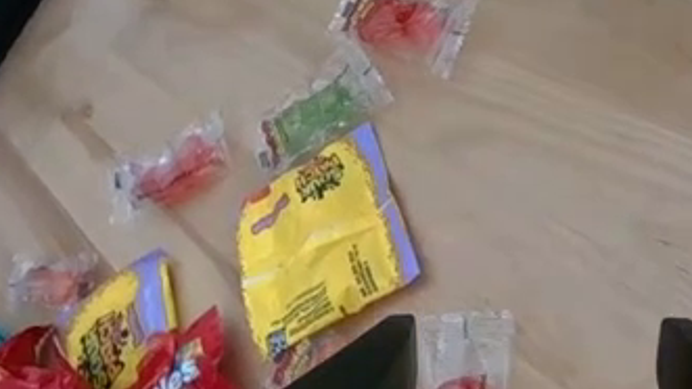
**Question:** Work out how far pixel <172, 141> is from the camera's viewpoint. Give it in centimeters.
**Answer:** 39.8 centimetres.

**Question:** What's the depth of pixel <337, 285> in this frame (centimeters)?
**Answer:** 26.9 centimetres.

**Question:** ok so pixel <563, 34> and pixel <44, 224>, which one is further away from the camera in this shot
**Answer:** Pixel <44, 224>.

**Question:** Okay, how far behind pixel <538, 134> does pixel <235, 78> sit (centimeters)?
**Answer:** 13.4 centimetres.

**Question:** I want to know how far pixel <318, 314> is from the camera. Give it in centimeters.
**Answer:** 26.9 centimetres.

